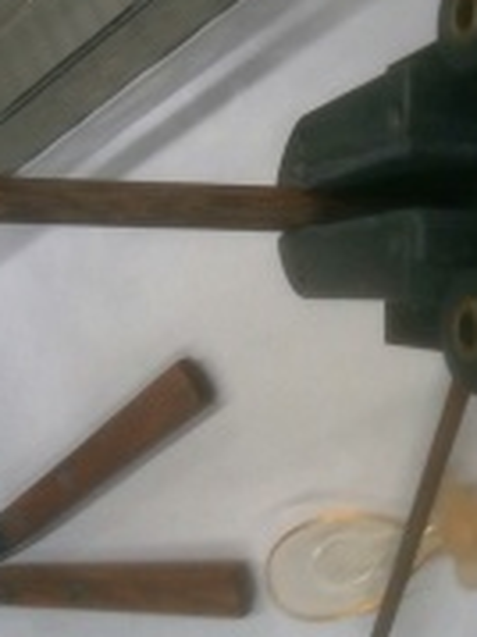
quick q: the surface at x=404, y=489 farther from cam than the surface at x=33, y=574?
No.
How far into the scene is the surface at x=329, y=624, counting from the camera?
22.7cm.
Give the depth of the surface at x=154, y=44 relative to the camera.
23.1cm.
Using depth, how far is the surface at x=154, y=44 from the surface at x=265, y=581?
16.5cm.
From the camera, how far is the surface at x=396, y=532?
21.5cm.
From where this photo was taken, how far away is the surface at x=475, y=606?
20.6cm.
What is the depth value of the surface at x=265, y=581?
23.7cm.
